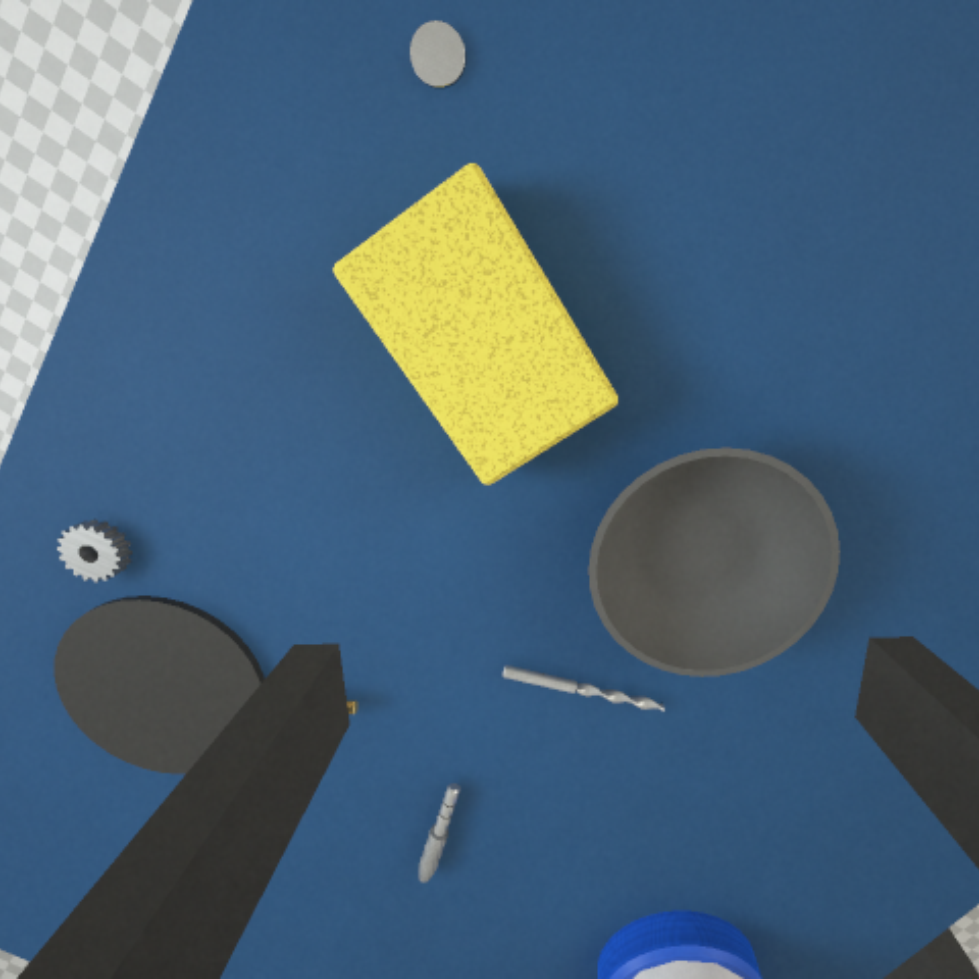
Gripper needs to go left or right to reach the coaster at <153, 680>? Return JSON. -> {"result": "left"}
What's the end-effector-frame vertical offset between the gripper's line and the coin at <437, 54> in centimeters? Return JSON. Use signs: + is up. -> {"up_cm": 15.1}
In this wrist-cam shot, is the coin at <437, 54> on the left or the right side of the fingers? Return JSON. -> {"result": "left"}
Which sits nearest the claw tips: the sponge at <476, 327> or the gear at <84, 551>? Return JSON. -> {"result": "sponge"}
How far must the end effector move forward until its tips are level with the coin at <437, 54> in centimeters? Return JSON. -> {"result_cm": 12.1}
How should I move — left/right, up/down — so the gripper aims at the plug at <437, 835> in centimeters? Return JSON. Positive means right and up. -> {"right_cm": -6.6, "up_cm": -17.8}
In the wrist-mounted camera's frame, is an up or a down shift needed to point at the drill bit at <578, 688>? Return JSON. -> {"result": "down"}
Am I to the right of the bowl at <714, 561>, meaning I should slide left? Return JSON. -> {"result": false}
